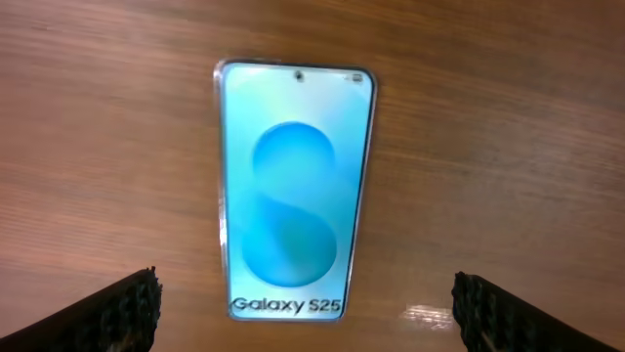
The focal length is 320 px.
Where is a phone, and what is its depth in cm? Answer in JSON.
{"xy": [296, 107], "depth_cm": 14.9}
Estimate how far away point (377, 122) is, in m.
0.160
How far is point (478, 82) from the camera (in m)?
0.157
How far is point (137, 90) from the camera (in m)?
0.147
